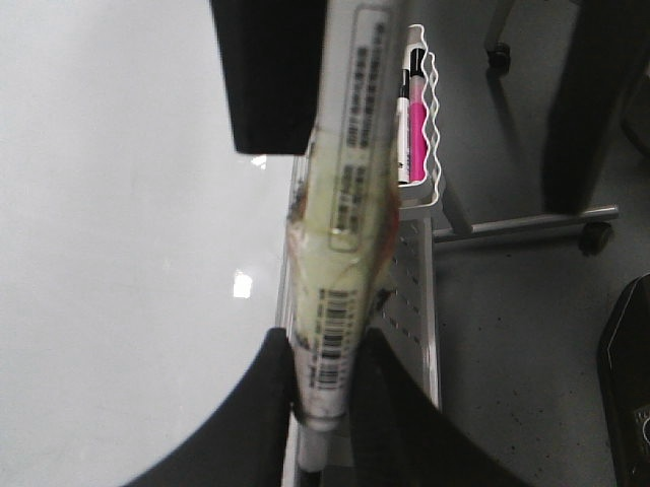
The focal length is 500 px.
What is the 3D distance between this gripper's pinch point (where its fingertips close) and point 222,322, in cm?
15.1

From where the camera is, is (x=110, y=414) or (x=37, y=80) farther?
(x=37, y=80)

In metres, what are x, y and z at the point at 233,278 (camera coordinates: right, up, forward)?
(-0.050, -0.030, 0.268)

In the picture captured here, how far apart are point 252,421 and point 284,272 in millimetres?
204

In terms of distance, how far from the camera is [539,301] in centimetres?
107.5

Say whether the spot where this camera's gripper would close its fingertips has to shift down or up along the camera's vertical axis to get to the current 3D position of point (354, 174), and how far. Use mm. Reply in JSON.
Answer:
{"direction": "up", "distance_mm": 41}

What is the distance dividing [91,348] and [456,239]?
1.02 m

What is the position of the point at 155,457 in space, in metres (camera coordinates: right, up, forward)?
(-0.075, -0.103, 0.224)

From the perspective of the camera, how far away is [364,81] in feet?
0.26

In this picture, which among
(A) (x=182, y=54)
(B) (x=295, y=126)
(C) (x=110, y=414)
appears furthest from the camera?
(A) (x=182, y=54)

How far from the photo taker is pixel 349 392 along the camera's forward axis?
106 mm

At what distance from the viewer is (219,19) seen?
0.287ft

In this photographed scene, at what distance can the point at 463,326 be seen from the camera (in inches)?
43.79

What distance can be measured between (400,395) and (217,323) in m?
0.18

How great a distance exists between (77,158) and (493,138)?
3.989 feet

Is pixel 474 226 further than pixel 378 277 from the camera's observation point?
Yes

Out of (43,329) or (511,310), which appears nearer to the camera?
(43,329)

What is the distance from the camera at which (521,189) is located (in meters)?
1.23

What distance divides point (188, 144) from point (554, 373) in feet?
3.12

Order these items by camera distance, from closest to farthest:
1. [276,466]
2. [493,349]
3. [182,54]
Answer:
[276,466]
[182,54]
[493,349]

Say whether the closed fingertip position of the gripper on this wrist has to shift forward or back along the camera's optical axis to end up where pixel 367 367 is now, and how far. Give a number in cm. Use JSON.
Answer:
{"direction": "back", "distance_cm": 2.2}

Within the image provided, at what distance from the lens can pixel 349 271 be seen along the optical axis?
0.306 feet

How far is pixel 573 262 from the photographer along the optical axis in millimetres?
1088

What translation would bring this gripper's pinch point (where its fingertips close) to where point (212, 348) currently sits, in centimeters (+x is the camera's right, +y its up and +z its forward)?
(-5.6, -2.9, 13.4)

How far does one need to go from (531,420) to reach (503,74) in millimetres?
911

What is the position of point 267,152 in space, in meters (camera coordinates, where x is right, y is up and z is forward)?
(-0.012, 0.015, 0.104)

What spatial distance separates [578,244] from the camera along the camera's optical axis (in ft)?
3.60
